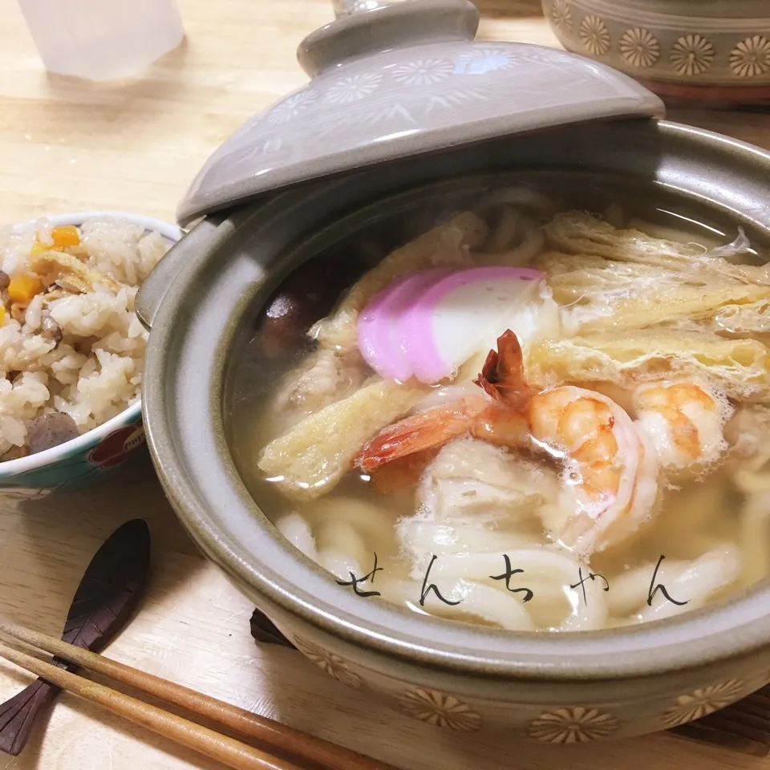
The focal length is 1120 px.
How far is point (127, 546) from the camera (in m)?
0.346
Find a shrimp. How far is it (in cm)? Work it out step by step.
Pixel: (554, 432)
Edges: (407, 418), (655, 490)
Span in pixels = sqrt((655 - 407)^2 + (490 - 418)^2) = 258 px
Real span ≈ 7.2 cm
Depth = focal length * real span / span in pixels = 1120 * 7.2 / 258 = 31.3 cm
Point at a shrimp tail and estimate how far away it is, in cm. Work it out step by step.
Pixel: (417, 434)
Edges: (353, 463), (478, 408)
Span in pixels = sqrt((478 - 353)^2 + (463 - 408)^2) = 137 px
Real span ≈ 4.0 cm
Depth = focal length * real span / span in pixels = 1120 * 4.0 / 137 = 32.7 cm
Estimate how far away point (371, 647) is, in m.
0.247
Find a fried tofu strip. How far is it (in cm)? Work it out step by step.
Pixel: (397, 264)
Edges: (314, 338), (479, 217)
Span in pixels = sqrt((479 - 314)^2 + (338 - 217)^2) = 205 px
Real span ≈ 6.9 cm
Depth = focal length * real span / span in pixels = 1120 * 6.9 / 205 = 37.7 cm
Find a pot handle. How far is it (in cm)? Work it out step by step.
Pixel: (172, 269)
Edges: (136, 315), (213, 217)
Span in pixels = sqrt((213 - 136)^2 + (315 - 217)^2) = 125 px
Real span ≈ 3.8 cm
Depth = focal length * real span / span in pixels = 1120 * 3.8 / 125 = 34.0 cm
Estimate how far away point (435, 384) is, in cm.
34.5
